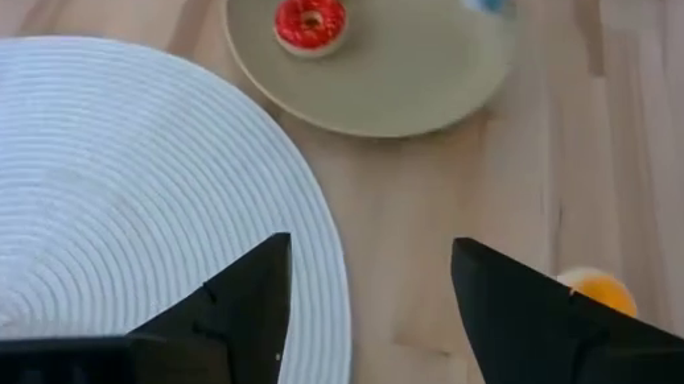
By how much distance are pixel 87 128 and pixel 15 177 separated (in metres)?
0.05

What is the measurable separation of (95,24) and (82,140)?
91 millimetres

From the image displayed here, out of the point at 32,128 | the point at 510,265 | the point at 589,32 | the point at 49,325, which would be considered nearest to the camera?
the point at 510,265

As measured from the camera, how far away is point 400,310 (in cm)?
24.4

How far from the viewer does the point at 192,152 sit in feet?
0.87

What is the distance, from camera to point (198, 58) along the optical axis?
289mm

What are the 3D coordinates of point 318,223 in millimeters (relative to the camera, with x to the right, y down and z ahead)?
(-14, 19, 256)

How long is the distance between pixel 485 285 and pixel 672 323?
241 mm

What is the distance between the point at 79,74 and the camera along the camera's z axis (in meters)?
0.28

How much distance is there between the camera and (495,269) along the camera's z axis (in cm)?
8.4

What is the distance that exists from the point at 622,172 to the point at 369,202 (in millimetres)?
172

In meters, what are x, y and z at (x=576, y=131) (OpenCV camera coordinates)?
(0.160, -0.042, 0.291)

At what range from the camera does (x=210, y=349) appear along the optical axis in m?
0.06

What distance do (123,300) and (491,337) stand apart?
0.21m

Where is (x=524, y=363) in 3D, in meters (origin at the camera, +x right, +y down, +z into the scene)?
(0.031, 0.029, 0.073)

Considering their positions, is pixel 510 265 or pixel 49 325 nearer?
pixel 510 265

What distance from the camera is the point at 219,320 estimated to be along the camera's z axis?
0.07 meters

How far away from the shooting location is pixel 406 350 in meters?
0.24

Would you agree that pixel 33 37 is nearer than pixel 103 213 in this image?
No

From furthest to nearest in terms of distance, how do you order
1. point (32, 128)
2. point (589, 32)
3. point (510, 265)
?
point (589, 32) → point (32, 128) → point (510, 265)

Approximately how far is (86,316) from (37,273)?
3.8 centimetres

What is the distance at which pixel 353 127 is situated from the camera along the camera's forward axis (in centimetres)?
27.2

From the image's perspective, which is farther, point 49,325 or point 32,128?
point 32,128
